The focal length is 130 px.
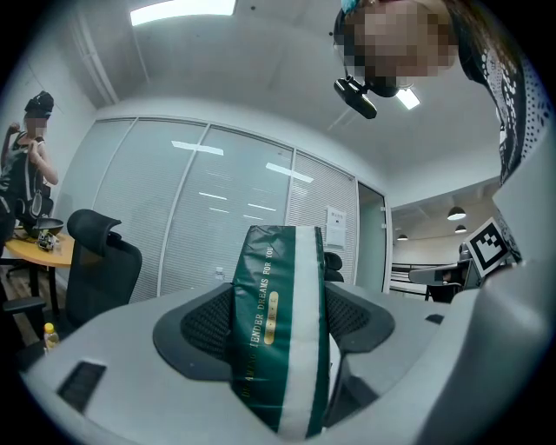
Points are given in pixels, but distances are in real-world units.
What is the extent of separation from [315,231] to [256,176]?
1.339 m

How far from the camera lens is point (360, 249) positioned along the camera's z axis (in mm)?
2136

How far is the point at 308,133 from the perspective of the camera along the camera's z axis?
5.605 feet

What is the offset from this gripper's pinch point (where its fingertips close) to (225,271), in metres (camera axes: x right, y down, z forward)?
(-0.461, 0.395, 0.977)

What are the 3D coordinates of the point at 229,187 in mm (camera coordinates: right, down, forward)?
(-457, -336, 1228)

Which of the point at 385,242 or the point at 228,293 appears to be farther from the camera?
the point at 385,242

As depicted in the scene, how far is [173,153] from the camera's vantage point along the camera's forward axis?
3.560 ft

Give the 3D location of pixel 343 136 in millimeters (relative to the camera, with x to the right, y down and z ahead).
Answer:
(1206, -1534, 1957)

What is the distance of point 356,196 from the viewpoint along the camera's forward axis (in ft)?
5.847

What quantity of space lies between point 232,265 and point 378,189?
262.0 centimetres

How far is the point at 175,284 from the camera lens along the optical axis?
0.923 metres

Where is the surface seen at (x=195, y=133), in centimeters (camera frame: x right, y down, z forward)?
(-91.9, -101.0, 119.7)

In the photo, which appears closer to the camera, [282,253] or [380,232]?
[282,253]

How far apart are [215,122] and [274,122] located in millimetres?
779

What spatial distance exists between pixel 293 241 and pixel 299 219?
132.5 cm

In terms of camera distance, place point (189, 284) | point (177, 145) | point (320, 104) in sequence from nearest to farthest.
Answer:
1. point (189, 284)
2. point (177, 145)
3. point (320, 104)

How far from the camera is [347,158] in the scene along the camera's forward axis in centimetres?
187.9

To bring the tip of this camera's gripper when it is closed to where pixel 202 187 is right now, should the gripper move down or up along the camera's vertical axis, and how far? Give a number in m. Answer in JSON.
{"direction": "up", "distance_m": 0.382}

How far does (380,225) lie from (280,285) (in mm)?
2747

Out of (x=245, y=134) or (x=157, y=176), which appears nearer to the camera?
(x=157, y=176)

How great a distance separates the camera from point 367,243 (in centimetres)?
209.3

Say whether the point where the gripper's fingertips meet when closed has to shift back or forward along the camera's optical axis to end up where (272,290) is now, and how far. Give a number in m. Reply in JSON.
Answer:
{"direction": "back", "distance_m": 0.027}

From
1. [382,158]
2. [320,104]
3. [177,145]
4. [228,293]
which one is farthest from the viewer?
[382,158]

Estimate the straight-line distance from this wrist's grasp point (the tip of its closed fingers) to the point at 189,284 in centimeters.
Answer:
125.7

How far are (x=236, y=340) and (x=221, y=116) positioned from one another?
2.008 m

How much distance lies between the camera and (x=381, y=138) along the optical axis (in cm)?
204.1

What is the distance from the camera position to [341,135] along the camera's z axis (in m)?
1.944
